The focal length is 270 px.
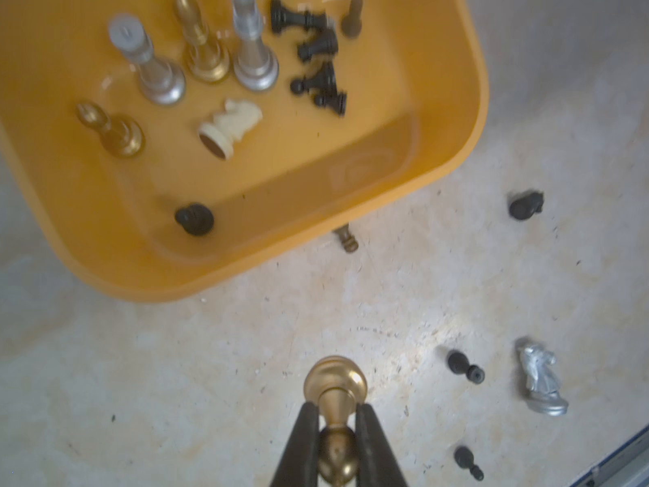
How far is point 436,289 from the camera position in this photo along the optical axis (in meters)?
0.220

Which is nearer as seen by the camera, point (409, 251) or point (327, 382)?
point (327, 382)

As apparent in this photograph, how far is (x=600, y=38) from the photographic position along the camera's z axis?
24.3 centimetres

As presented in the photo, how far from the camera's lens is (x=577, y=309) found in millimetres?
239

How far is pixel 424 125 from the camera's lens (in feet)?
0.681

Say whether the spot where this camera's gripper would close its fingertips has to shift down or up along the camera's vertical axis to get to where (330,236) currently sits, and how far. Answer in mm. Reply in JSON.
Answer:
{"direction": "up", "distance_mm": 58}

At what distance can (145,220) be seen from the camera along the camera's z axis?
18.8cm

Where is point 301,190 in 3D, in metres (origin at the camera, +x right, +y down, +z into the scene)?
(-0.017, -0.036, 0.203)

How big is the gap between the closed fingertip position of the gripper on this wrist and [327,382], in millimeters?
10

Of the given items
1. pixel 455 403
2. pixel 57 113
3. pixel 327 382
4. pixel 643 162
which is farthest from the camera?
pixel 643 162

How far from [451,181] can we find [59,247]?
25.2cm

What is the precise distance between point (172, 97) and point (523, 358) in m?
0.325

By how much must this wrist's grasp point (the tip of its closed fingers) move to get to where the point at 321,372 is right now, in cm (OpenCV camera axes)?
(-0.2, -0.8, 1.0)

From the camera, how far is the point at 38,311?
7.19 inches

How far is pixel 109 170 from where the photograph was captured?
0.603 ft

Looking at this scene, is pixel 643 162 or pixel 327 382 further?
pixel 643 162

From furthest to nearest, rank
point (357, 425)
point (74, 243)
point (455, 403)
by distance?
point (455, 403), point (74, 243), point (357, 425)

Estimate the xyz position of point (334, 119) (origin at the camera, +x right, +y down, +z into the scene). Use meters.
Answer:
(0.008, -0.087, 0.208)

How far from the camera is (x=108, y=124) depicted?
16.4 cm

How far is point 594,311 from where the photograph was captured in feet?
0.792

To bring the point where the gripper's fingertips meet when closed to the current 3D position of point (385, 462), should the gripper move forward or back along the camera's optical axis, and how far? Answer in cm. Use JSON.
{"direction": "back", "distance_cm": 2.9}

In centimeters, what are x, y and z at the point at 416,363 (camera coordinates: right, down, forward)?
(7.5, 9.2, 21.7)

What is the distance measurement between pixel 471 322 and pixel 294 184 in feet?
0.587

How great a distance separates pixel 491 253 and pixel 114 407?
306mm

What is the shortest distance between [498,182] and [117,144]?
284 millimetres

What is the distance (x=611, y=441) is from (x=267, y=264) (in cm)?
35.1

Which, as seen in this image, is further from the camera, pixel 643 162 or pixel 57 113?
pixel 643 162
